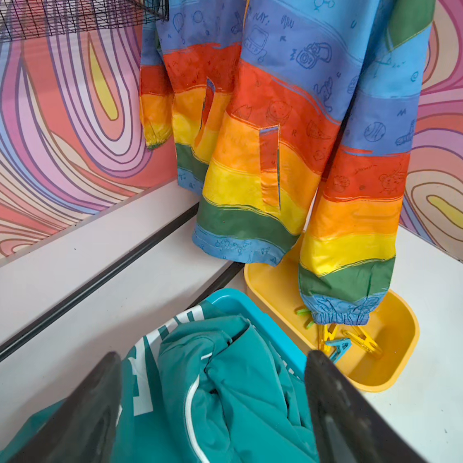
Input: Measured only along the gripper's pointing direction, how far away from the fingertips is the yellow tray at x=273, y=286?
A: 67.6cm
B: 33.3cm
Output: B
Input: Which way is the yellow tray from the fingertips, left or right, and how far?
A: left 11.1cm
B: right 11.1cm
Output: B
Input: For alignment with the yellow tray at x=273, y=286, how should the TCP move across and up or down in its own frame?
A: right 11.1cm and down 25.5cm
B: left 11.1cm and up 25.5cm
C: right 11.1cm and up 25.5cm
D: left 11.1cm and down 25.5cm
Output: A
